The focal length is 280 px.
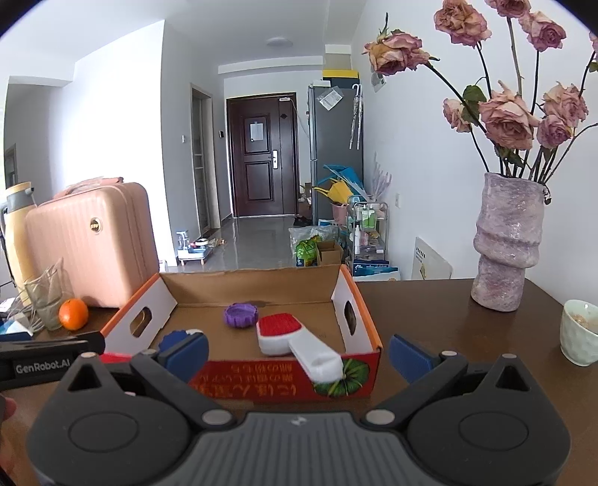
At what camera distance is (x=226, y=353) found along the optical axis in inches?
14.20

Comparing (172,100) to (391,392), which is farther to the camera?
(172,100)

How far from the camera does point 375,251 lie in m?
1.972

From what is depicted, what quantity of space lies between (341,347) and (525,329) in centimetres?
32.7

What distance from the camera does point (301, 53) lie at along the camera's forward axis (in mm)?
3198

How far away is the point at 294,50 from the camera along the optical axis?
10.134ft

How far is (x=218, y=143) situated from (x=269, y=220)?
4.883 ft

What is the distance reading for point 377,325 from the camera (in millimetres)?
410

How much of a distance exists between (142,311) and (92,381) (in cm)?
37.1

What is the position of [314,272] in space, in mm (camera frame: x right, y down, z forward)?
(25, 3, 458)

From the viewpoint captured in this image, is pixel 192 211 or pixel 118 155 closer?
pixel 118 155

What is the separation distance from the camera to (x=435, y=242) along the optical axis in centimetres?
117.2

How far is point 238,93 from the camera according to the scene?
12.584 ft

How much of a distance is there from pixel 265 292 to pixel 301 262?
6.843 feet

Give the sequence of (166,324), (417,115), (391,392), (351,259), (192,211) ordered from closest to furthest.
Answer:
(391,392), (166,324), (417,115), (351,259), (192,211)

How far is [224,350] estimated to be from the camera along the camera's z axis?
367 millimetres

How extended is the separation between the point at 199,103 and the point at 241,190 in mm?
1705

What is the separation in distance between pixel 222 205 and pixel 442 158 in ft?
11.903

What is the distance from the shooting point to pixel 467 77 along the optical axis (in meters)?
0.676

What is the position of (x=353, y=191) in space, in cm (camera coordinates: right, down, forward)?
(47.4, -70.0, 237.2)

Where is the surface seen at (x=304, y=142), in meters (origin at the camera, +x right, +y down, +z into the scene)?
(0.074, -2.068, 4.188)

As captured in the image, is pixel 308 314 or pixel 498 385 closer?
pixel 498 385

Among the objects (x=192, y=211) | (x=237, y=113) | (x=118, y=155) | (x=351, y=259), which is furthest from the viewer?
(x=237, y=113)
